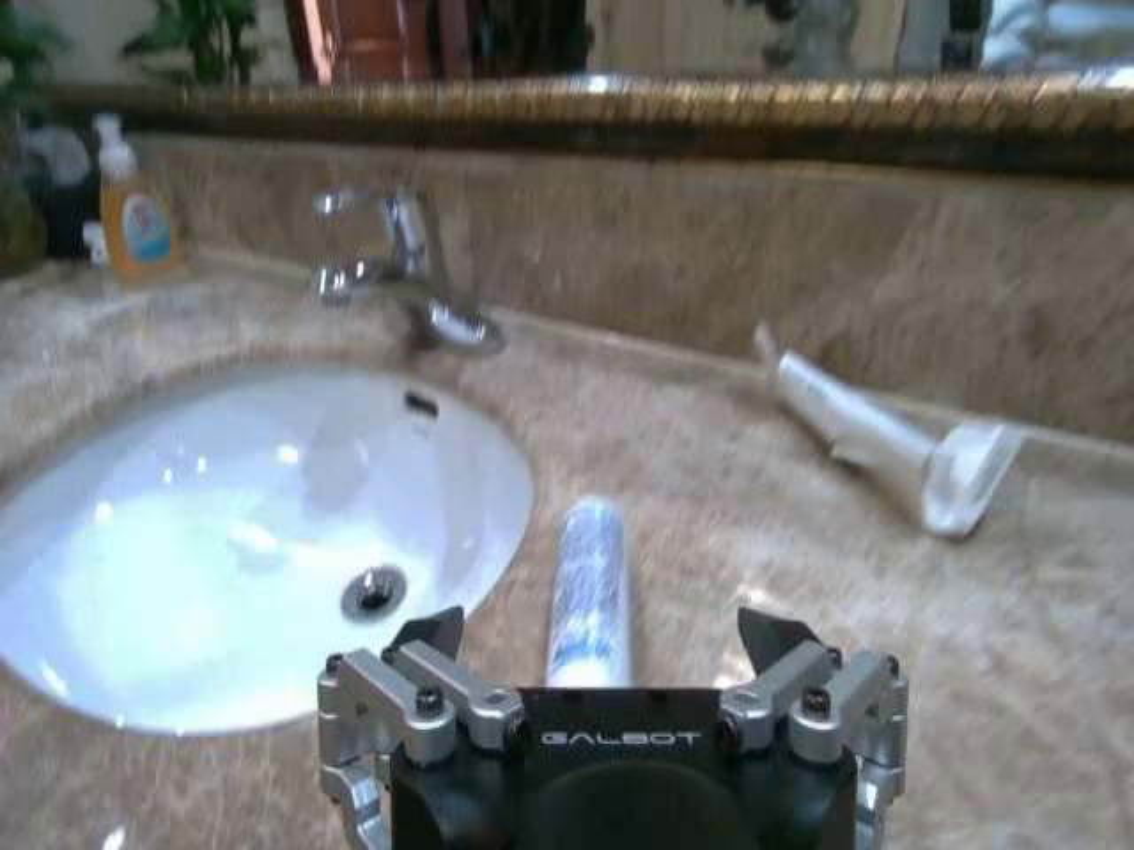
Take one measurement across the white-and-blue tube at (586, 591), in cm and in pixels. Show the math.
Real size ≈ 3.8 cm
Edges: (553, 591), (631, 591)
Apparent size = 631 − 553 = 78 px
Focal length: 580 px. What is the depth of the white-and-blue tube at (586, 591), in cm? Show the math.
Distance from the camera = focal length × real size ÷ apparent size = 580 × 3.8 ÷ 78 = 28.3 cm
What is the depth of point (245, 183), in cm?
79.8
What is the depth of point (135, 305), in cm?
72.6
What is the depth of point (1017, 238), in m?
0.385
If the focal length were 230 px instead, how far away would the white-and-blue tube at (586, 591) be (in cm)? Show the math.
Distance from the camera = focal length × real size ÷ apparent size = 230 × 3.8 ÷ 78 = 11.2 cm
